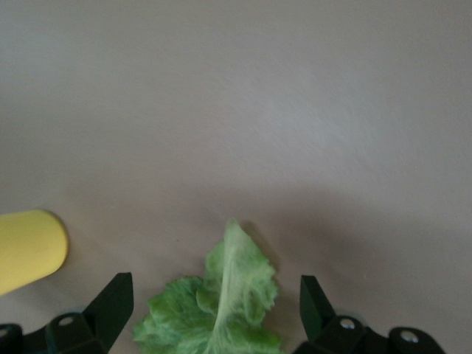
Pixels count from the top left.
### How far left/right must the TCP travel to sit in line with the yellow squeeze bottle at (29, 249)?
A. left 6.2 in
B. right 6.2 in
A

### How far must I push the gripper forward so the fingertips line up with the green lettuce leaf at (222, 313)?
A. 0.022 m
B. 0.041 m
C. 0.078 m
B

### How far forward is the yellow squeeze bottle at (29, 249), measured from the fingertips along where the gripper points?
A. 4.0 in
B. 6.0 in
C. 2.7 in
C

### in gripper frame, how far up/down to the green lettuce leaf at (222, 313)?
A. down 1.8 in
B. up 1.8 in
A

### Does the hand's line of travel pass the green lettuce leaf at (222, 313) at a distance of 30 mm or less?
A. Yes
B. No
B

